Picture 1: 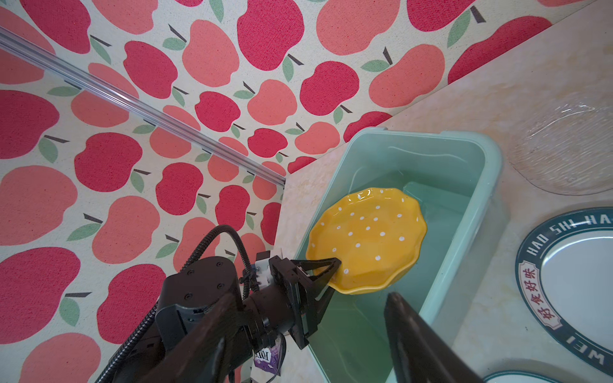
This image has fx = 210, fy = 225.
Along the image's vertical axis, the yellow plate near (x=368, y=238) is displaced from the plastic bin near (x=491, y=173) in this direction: down.
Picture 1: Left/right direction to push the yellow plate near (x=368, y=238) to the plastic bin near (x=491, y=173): right.
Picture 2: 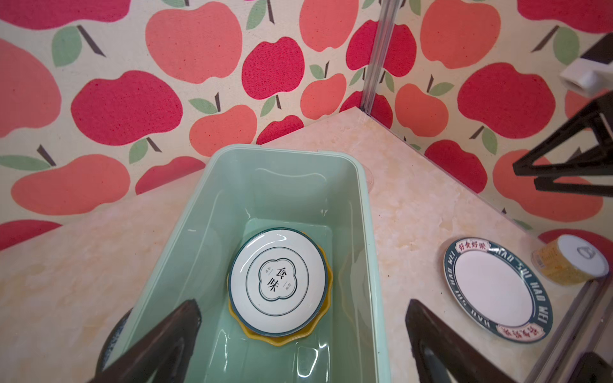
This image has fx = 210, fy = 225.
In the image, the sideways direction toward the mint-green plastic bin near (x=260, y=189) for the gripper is left.
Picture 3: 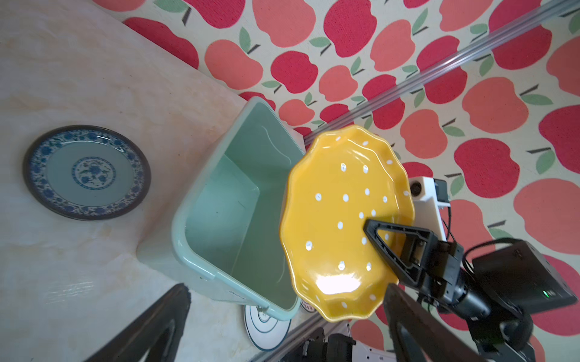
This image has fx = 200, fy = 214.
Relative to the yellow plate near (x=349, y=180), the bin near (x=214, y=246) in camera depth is farther.
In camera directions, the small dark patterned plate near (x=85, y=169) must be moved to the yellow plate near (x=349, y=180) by 40 centimetres right, 2 centimetres down and 9 centimetres back.
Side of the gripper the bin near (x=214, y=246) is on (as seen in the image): left
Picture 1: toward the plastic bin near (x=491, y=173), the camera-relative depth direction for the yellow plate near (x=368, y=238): closer
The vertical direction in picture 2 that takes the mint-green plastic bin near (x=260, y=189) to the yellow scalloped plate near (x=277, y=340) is down.
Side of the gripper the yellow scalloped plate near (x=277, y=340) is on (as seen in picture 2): left
